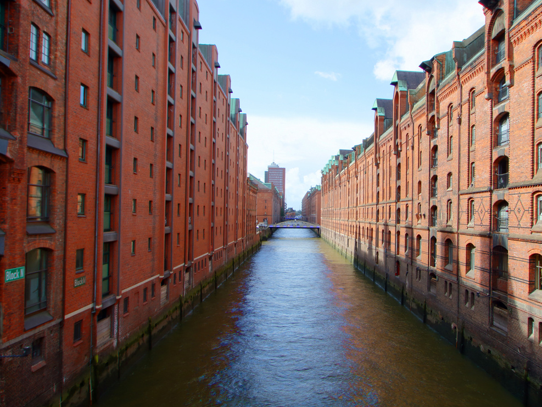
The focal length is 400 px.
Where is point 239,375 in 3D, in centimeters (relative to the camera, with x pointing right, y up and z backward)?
(-123, -731, -1698)

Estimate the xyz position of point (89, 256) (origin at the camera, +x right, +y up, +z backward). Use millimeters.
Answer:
(-6371, -1936, -15294)

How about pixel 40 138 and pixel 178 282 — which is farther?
pixel 178 282

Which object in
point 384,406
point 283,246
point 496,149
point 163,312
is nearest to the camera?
point 384,406

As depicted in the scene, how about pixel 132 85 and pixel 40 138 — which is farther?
pixel 132 85

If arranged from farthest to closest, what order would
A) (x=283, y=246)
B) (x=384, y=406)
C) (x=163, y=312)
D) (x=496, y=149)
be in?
(x=283, y=246)
(x=163, y=312)
(x=496, y=149)
(x=384, y=406)

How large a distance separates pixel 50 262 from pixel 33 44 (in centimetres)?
630

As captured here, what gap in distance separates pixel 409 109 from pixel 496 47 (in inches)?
538

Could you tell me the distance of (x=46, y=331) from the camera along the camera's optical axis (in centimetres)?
1259

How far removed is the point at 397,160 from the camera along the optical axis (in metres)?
33.7

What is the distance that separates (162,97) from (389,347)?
727 inches

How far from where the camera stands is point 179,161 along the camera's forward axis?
2683cm

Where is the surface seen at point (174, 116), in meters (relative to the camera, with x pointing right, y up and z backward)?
(-5.74, 5.32, -25.80)

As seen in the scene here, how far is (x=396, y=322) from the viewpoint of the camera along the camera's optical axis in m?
24.4

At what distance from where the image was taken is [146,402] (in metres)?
14.8

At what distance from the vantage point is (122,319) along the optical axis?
1793 cm

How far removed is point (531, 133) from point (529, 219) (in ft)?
10.8

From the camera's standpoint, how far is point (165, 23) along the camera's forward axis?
23731 millimetres

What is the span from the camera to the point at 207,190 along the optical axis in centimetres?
3531

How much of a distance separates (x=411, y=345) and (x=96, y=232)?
619 inches

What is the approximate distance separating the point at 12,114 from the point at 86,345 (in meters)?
8.08

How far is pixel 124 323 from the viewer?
1813 cm

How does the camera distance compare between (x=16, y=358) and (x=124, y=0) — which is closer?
(x=16, y=358)
